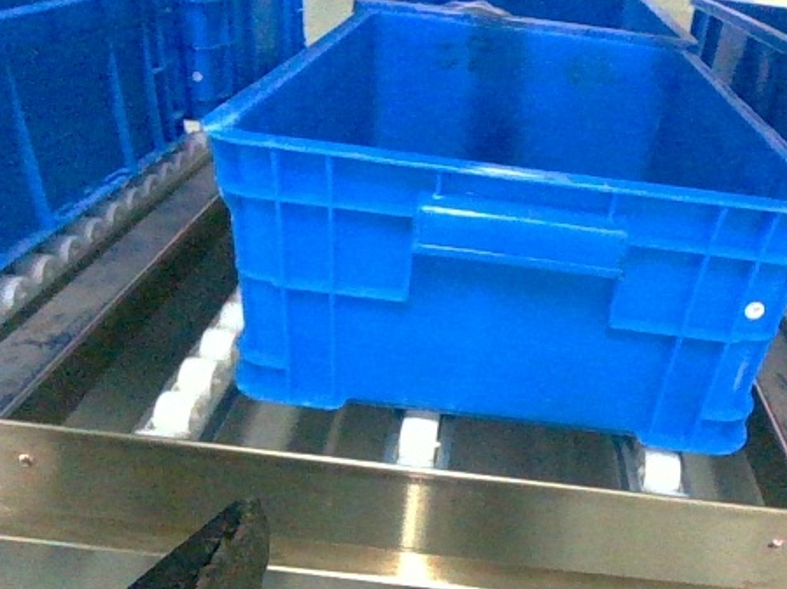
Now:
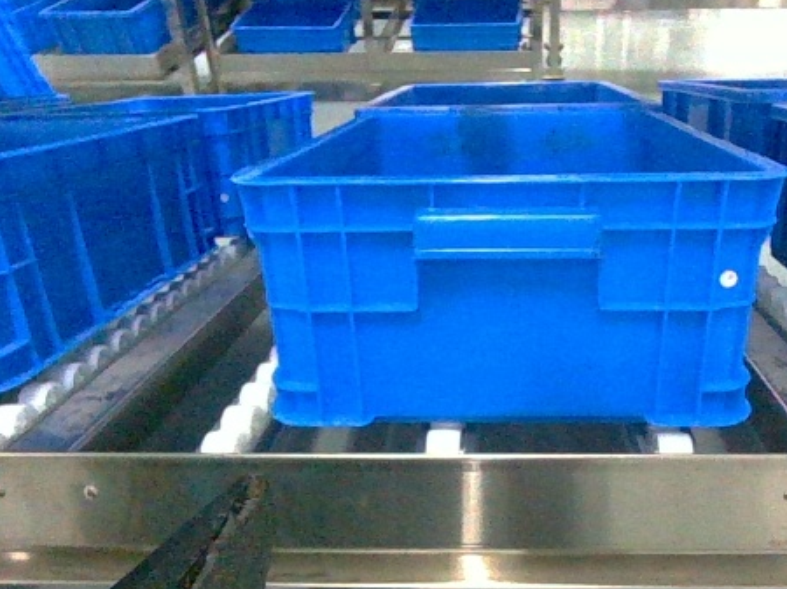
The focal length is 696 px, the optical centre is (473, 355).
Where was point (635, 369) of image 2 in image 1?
[635, 388]
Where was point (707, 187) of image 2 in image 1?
[754, 215]
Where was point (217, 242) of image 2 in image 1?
[187, 126]
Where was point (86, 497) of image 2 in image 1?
[22, 463]
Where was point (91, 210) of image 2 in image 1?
[39, 97]
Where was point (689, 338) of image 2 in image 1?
[699, 365]
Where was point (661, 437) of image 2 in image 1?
[649, 455]
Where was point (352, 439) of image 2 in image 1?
[320, 415]
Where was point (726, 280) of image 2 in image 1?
[752, 312]
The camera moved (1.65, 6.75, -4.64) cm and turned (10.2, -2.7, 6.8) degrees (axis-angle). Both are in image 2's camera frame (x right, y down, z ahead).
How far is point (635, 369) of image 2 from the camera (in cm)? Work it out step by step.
In image 1: (635, 388)
Lens distortion: small
Corrected for the turn = (635, 388) rotated by (-10.2, 2.7, -6.8) degrees = (684, 493)
Shift in y = 493 - 369 = 124 px
Pixels from centre = 493 - 355 = 138 px
Depth = (focal length · move down - pixels from centre · move ahead) / shift = (696 · 6.75 - 138 · (-4.64)) / 124 = (4698 - (-640.32)) / 124 = 5338.32 / 124 = 43.1 cm
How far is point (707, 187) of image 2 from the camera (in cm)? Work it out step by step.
In image 1: (754, 215)
Lens distortion: small
Corrected for the turn = (754, 215) rotated by (-10.2, 2.7, -6.8) degrees = (774, 305)
Shift in y = 305 - 187 = 118 px
Pixels from centre = 305 - 355 = -50 px
Depth = (focal length · move down - pixels from centre · move ahead) / shift = (696 · 6.75 - (-50) · (-4.64)) / 118 = (4698 - 232) / 118 = 4466 / 118 = 37.8 cm
